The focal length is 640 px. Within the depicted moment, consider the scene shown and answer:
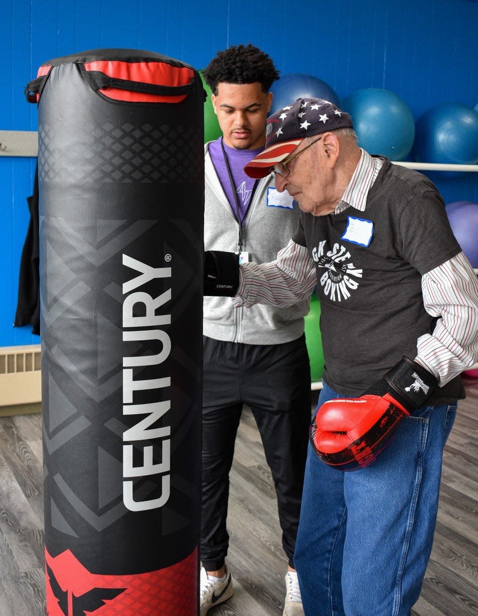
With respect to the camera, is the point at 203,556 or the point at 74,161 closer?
the point at 74,161

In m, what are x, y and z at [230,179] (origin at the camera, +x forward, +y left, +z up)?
(2.02, 0.03, 0.41)

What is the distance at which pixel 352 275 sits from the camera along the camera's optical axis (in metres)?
1.45

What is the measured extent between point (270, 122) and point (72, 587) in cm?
103

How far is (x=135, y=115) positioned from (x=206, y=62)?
3595mm

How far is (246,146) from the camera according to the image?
2006 millimetres

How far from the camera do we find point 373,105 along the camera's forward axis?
13.5 feet

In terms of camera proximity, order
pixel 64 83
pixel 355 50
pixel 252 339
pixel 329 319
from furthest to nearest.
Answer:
pixel 355 50 → pixel 252 339 → pixel 329 319 → pixel 64 83

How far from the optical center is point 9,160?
3.85 metres

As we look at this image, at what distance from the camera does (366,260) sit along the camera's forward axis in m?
1.41

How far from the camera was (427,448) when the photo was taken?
4.58 ft

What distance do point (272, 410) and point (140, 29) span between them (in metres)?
3.00

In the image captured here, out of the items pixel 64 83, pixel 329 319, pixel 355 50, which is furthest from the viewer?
pixel 355 50

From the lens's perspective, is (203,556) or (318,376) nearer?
(203,556)

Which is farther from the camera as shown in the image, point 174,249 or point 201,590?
point 201,590

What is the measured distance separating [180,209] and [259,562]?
1.81 meters

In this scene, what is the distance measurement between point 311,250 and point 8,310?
2895 millimetres

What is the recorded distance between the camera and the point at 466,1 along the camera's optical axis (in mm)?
5090

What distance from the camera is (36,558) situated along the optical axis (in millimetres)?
2414

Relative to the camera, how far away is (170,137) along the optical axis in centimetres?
98

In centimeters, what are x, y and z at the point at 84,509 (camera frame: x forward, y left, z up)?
(103, 25, -33)

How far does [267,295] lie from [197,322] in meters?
0.66

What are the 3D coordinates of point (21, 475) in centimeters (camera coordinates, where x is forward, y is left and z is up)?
(312, 107, -82)
